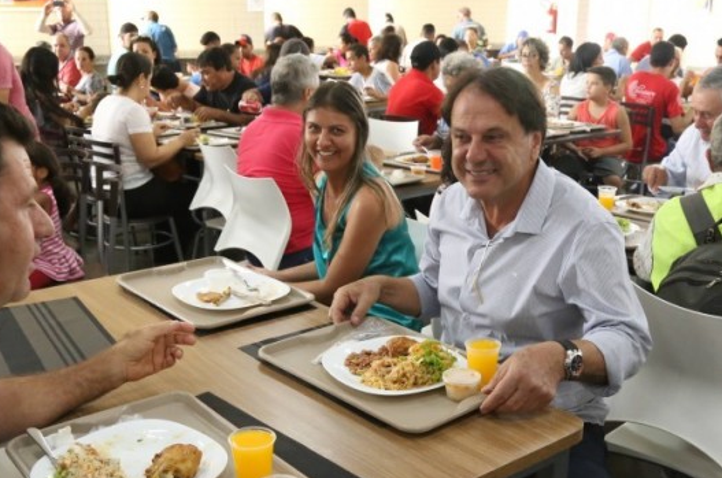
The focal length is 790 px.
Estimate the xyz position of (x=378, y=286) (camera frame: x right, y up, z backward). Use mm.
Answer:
(45, -121, -1981)

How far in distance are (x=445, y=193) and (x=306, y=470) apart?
108cm

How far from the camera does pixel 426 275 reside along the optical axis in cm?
220

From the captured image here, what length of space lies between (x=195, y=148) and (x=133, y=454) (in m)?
3.72

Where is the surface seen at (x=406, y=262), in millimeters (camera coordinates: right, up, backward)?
(143, -74, -2494)

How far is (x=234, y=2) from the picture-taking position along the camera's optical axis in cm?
1111

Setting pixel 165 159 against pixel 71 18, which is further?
pixel 71 18

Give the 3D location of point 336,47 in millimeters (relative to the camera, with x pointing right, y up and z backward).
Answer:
(-396, 3061, -12772)

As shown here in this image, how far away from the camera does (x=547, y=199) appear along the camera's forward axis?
182 cm

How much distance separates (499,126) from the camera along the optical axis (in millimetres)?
1852

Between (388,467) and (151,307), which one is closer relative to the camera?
(388,467)

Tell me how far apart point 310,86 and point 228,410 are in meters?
2.57

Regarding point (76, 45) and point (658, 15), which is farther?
point (658, 15)

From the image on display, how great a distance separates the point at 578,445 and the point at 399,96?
13.9 ft

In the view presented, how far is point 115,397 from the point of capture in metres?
1.52

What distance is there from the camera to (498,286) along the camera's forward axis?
6.14 feet

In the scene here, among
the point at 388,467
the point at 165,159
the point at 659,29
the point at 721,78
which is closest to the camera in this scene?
the point at 388,467

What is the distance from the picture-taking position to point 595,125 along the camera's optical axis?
5621 mm

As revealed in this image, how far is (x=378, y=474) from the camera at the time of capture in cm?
125

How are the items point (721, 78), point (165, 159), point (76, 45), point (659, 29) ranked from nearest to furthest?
point (721, 78), point (165, 159), point (76, 45), point (659, 29)

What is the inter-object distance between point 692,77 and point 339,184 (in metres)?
7.24

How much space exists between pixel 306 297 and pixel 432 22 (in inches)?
507

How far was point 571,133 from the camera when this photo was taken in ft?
17.3
